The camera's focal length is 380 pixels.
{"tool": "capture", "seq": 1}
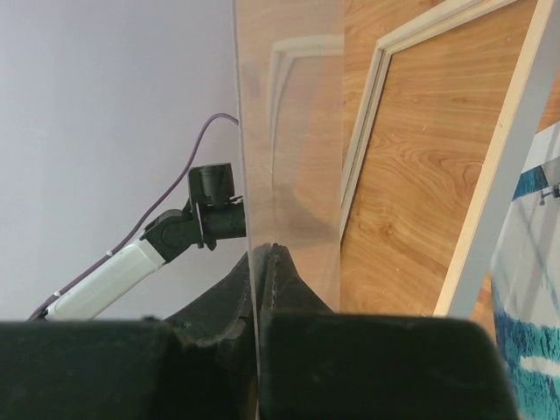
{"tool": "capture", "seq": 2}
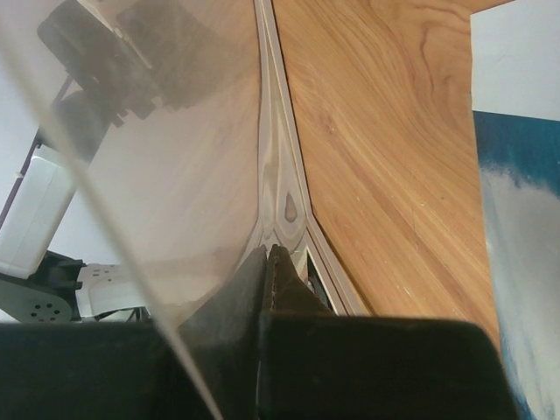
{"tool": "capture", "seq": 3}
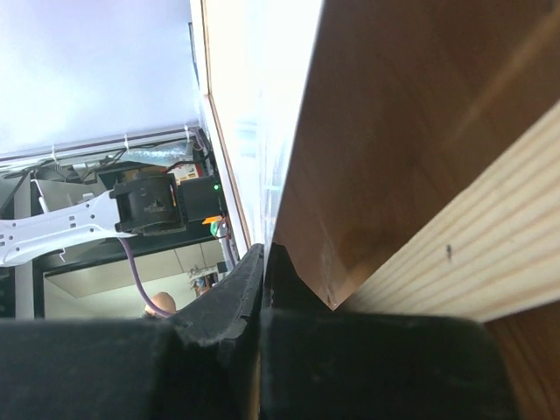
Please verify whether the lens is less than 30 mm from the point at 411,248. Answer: No
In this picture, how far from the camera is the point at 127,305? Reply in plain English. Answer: 4147 mm, roughly.
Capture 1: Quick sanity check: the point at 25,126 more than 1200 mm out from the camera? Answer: No
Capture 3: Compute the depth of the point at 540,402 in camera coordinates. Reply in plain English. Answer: 71 mm.
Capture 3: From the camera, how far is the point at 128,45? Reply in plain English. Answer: Roughly 654 mm from the viewpoint.
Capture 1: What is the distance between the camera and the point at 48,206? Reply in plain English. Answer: 797 mm.
